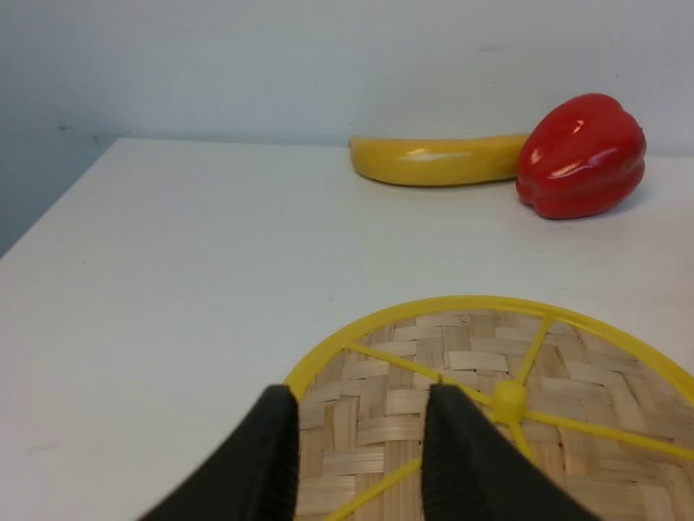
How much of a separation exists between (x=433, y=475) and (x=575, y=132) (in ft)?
1.321

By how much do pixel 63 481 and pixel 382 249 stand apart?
239mm

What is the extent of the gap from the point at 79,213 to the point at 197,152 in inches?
4.96

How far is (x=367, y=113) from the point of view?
56.4 cm

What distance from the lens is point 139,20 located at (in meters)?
0.538

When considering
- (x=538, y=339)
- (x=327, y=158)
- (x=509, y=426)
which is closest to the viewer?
(x=509, y=426)

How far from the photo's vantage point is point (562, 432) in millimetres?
277

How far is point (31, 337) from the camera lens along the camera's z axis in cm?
37.6

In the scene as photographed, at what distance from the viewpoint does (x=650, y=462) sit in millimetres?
270

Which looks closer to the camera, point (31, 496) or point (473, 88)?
point (31, 496)

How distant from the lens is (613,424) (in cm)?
28.5

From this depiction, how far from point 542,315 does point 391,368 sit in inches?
3.95

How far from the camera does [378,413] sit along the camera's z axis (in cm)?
29.3

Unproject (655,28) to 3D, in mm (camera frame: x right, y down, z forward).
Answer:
(231, -173, 492)

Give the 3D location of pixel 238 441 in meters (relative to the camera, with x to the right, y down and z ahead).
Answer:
(-0.015, 0.025, 0.092)

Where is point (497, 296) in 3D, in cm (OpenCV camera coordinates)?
(9.0, 2.2, 39.2)

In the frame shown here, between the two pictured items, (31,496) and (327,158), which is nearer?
(31,496)

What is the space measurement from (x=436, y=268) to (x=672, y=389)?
158 mm

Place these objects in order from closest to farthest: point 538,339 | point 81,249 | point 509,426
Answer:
point 509,426 < point 538,339 < point 81,249

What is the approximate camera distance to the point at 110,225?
477mm

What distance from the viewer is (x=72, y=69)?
1.871ft

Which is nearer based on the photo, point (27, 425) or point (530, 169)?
point (27, 425)

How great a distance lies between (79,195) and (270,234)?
0.167 metres
